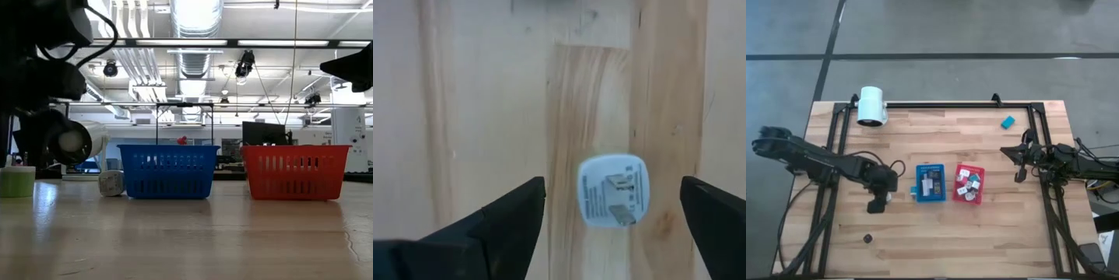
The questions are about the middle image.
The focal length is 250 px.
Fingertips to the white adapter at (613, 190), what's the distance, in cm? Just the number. 0.6
